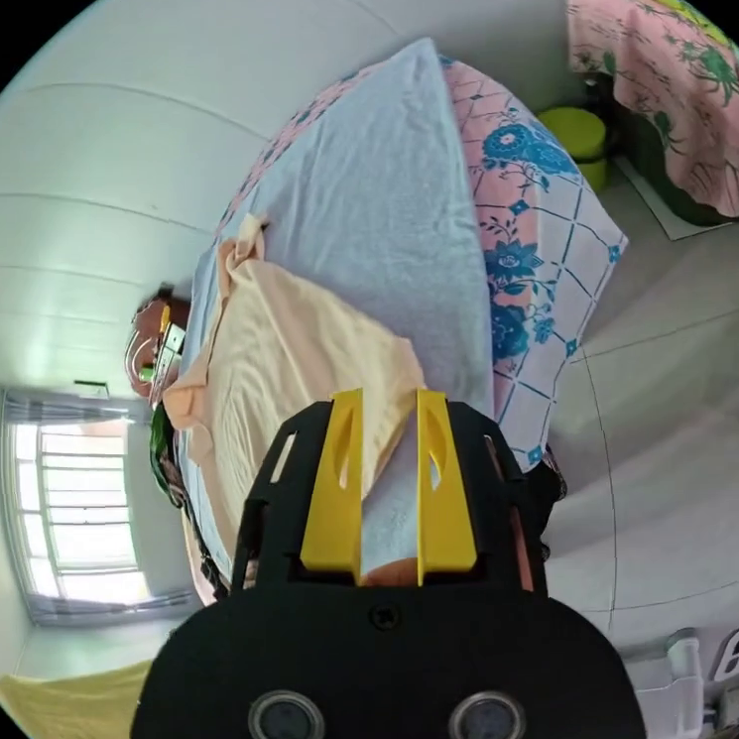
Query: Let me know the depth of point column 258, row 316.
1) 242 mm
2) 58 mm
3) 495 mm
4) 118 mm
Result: 3
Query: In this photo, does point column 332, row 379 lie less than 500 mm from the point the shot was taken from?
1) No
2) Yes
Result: 2
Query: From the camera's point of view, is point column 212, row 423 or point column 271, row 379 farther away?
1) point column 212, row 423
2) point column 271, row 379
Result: 1
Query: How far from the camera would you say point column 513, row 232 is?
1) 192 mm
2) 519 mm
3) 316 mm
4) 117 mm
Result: 1
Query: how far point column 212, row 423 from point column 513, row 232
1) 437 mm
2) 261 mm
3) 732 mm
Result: 3
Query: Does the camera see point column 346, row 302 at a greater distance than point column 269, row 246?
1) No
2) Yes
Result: 1
